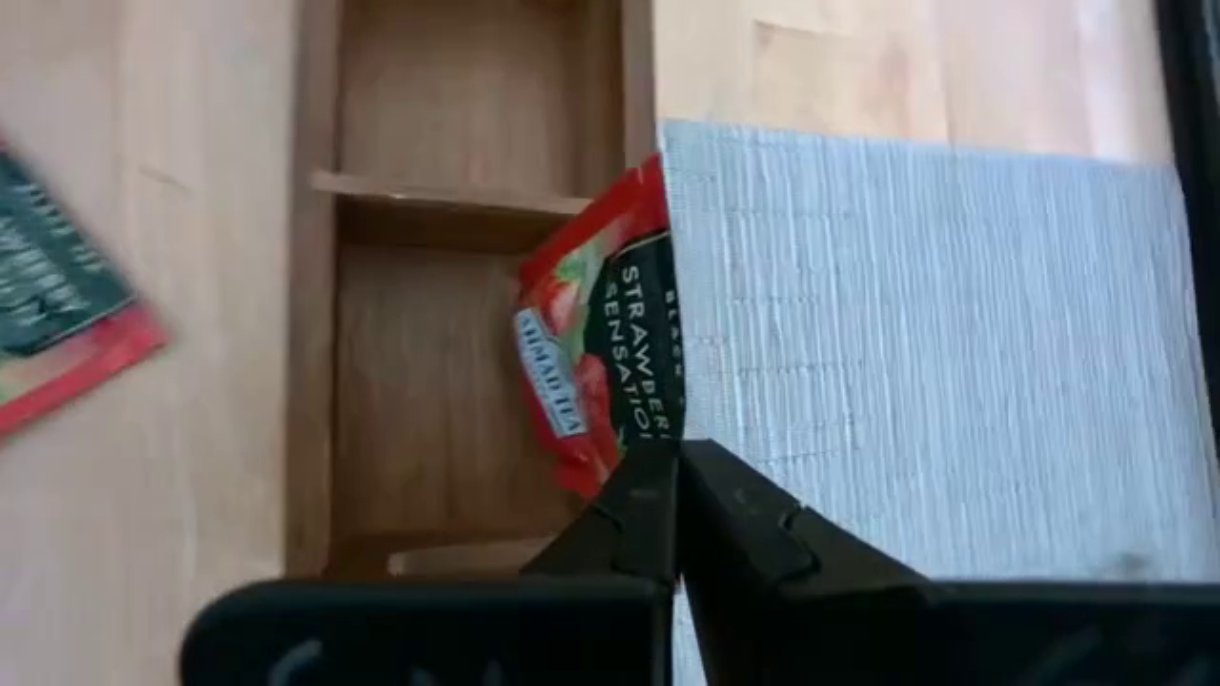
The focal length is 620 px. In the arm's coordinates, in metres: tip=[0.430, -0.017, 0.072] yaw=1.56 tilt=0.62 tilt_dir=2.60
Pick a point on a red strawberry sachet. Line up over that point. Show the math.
Red strawberry sachet: at (595, 321)
Where the gripper would land: (608, 451)
Offset right in the picture: about -0.004 m
Offset up in the picture: about 0.029 m
Picture right, in the arm's axes = (cos(yaw), sin(yaw)) = (cos(1.56), sin(1.56)) = (0.011, 1.000)
Picture up, in the arm's axes = (-sin(yaw), cos(yaw)) = (-1.000, 0.011)
Move = offset right * picture right + offset up * picture up = -0.004 * (0.011, 1.000) + 0.029 * (-1.000, 0.011) = (-0.029, -0.004) m
New position = tip + move = (0.430, -0.017) + (-0.029, -0.004) = (0.401, -0.021) m
Length of the move = sqrt((-0.029)^2 + (-0.004)^2) = 0.029 m
Lined up already (within 0.02 m)? 0.029 >= 0.02, so no
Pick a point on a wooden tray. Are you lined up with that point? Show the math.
Wooden tray: at (467, 96)
Where the gripper would land: (608, 451)
Offset right in the picture: about -0.031 m
Offset up in the picture: about 0.103 m
Picture right, in the arm's axes = (cos(yaw), sin(yaw)) = (cos(1.56), sin(1.56)) = (0.011, 1.000)
Picture up, in the arm's axes = (-sin(yaw), cos(yaw)) = (-1.000, 0.011)
Move = offset right * picture right + offset up * picture up = -0.031 * (0.011, 1.000) + 0.103 * (-1.000, 0.011) = (-0.103, -0.030) m
New position = tip + move = (0.430, -0.017) + (-0.103, -0.030) = (0.327, -0.047) m
Length of the move = sqrt((-0.103)^2 + (-0.030)^2) = 0.107 m
Lined up (within 0.02 m)? 0.107 >= 0.02, so no
